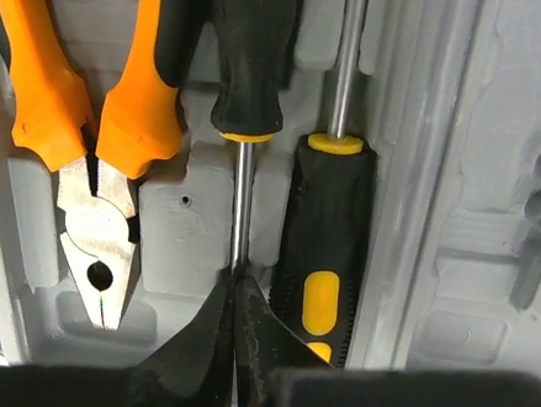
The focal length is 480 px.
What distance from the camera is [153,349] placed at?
0.551 ft

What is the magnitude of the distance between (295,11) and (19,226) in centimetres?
10.2

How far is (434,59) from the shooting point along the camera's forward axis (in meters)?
0.11

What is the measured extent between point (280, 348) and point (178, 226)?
56 mm

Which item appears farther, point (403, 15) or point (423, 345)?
point (423, 345)

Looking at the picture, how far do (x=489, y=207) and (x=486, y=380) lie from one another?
0.12m

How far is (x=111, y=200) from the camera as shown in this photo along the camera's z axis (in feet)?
0.43

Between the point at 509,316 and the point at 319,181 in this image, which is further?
the point at 509,316

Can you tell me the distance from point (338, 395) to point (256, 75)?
3.42 inches

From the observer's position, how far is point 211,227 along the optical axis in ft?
0.43

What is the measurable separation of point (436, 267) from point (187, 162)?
0.08 metres

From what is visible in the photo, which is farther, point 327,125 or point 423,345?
point 423,345

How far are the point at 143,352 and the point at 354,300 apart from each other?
0.08 metres

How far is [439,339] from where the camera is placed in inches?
6.37

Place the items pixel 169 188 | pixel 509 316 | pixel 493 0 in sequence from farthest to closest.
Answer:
pixel 509 316
pixel 169 188
pixel 493 0

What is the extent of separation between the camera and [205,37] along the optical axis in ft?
0.40

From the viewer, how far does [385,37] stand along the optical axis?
114 millimetres

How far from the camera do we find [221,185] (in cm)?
12.7

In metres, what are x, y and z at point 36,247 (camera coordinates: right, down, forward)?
(-0.073, 0.014, 0.145)

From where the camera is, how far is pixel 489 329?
0.520 ft

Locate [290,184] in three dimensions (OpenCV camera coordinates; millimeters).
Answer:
(5, -5, 128)

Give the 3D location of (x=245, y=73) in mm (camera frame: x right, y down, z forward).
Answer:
(-6, -29, 108)

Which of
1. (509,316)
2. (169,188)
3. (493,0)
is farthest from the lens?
(509,316)
